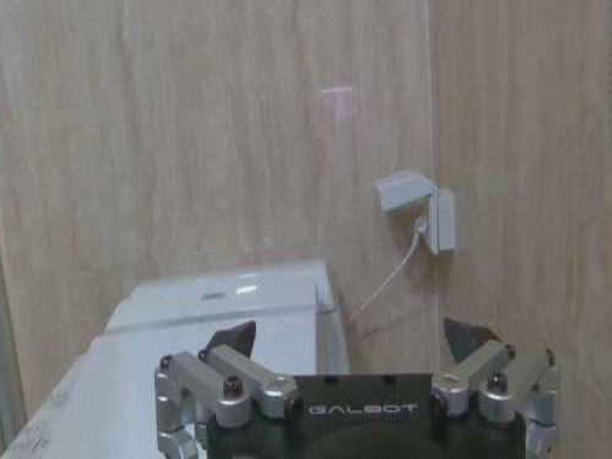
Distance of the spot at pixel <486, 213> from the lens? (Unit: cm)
Somewhere near 65 cm.
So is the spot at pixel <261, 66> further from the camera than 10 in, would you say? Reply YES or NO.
YES.
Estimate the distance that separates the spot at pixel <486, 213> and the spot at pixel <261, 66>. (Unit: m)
I get 0.55 m.
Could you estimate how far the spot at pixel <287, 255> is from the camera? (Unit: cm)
Maybe 94 cm.
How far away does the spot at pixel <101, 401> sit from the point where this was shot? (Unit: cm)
I'd estimate 60 cm.
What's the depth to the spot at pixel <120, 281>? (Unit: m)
I'd say 0.96 m.
